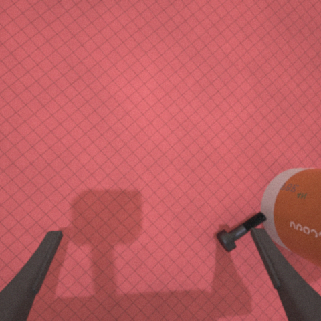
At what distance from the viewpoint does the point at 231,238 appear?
146 mm

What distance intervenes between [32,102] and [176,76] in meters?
0.11

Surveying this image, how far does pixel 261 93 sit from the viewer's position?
0.17 metres

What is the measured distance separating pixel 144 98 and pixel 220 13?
0.303 feet

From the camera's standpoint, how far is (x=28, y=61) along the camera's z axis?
0.471ft

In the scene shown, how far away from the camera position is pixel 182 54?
158 mm

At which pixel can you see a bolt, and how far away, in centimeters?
[239, 231], 15.1 centimeters

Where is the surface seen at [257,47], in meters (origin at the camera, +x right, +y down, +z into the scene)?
(0.079, -0.093, 0.167)

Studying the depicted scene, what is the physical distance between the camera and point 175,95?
157 millimetres

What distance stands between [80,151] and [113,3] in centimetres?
11.3

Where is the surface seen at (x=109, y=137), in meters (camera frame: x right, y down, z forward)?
(-0.037, -0.017, 0.150)

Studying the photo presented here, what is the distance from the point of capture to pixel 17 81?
142 mm

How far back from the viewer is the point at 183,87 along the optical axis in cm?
15.8

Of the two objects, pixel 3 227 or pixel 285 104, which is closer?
pixel 3 227

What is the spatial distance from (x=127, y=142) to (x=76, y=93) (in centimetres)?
5.0

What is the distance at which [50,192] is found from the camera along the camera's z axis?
14.4 cm
